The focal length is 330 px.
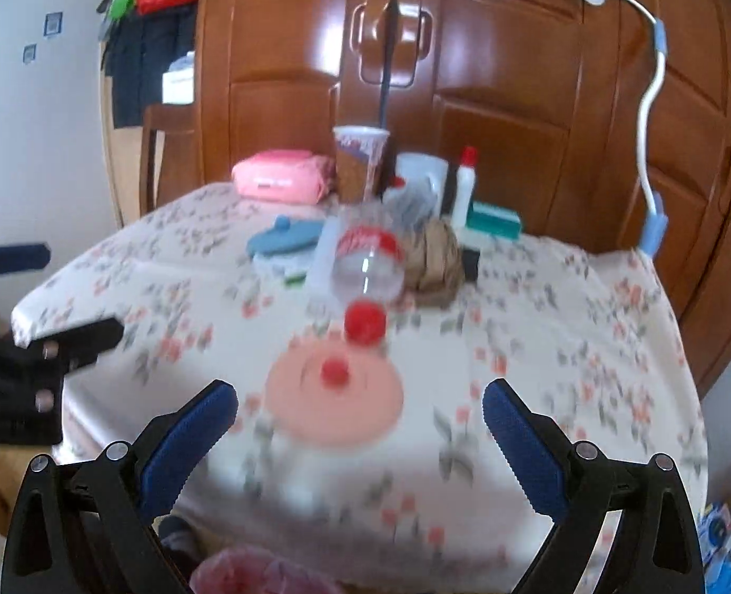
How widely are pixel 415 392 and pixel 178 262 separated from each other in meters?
0.301

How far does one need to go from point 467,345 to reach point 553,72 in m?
0.454

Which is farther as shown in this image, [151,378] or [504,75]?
[504,75]

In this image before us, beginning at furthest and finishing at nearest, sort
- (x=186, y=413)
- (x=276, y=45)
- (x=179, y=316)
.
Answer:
1. (x=276, y=45)
2. (x=179, y=316)
3. (x=186, y=413)

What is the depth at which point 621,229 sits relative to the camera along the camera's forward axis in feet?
1.484

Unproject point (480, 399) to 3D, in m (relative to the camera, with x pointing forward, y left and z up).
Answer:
(0.222, -0.086, -0.076)

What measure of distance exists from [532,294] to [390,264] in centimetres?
20.2

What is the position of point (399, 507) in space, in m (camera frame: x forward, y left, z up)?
(0.153, -0.020, -0.118)

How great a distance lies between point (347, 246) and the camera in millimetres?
257

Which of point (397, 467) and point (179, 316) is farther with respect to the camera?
point (179, 316)

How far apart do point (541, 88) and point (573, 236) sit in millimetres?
264

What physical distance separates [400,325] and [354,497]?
0.158m

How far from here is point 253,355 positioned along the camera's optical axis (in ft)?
0.779

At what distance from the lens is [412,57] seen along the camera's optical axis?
40.1 centimetres

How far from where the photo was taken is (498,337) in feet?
0.921

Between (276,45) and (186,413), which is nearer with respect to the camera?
(186,413)

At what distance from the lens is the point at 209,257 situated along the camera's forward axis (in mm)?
351

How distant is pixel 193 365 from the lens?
22.0 centimetres

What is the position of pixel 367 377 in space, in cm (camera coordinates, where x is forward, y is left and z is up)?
(21.6, -0.1, -5.5)

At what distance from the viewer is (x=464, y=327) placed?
0.289m

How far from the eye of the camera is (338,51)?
0.420 meters

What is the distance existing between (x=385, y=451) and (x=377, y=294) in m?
0.126

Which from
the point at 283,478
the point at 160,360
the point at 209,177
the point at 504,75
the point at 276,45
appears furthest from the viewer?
the point at 209,177
